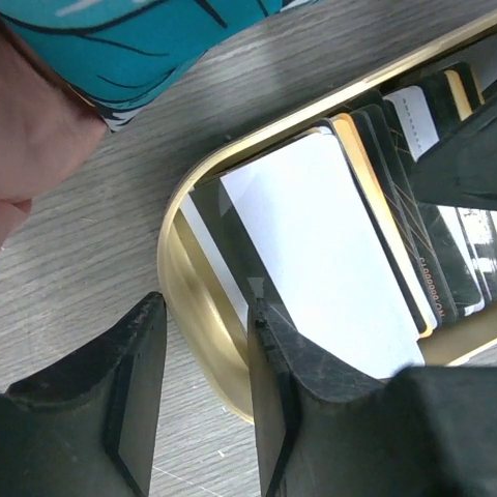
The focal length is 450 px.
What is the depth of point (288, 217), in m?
0.14
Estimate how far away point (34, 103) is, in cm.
9.7
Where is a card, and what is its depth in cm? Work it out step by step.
Position in the image: (359, 149)
Endpoints: (344, 114), (435, 327)
Size in the image = sqrt((435 - 344)^2 + (327 - 114)^2) = 232 px
Physical size ≈ 8.0 cm
Depth = focal length * physical size / size in the image = 450 * 8.0 / 232 = 15.5 cm
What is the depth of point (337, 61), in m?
0.17
